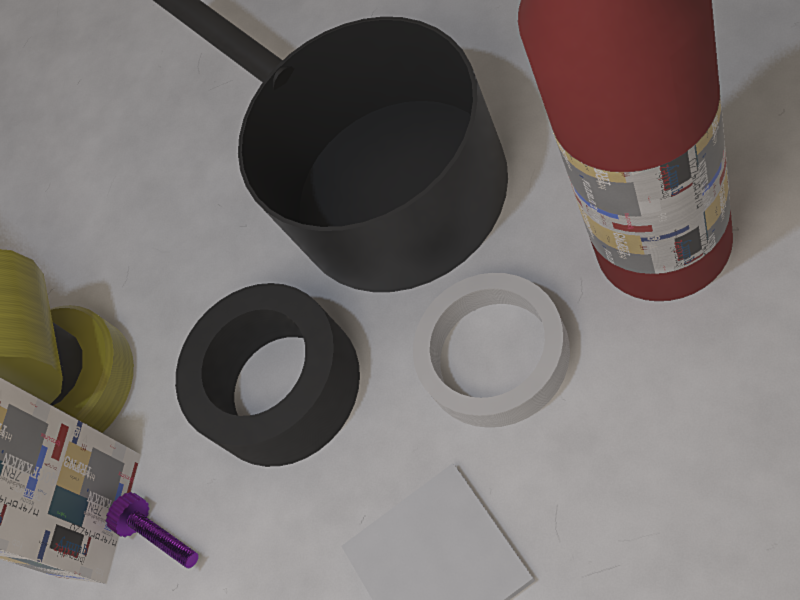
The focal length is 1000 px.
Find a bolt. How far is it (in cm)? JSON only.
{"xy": [135, 520], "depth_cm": 67.7}
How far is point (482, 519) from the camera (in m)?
0.61
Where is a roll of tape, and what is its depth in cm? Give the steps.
Location: (472, 300)
Edges: (422, 382), (560, 318)
Size in the image = √((560 − 422)² + (382 − 318)²) = 152 px
True size ≈ 9.7 cm
Depth = focal length × true size / size in the image = 1000 × 9.7 / 152 = 63.8 cm
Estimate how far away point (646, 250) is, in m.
0.58
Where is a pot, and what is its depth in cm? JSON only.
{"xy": [367, 146], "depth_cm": 77.0}
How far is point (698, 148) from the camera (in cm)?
51.0
